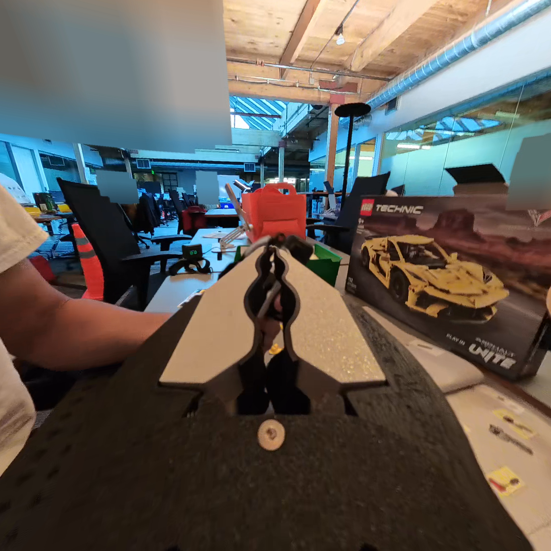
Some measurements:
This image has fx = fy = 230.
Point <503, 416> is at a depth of 28 cm.
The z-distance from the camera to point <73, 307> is 33 cm.
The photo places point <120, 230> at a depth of 125 cm.
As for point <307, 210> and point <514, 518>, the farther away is point <307, 210>.
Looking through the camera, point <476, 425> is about 27 cm away.
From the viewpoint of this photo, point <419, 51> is 391 cm away.
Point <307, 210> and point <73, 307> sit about 474 cm from each other.
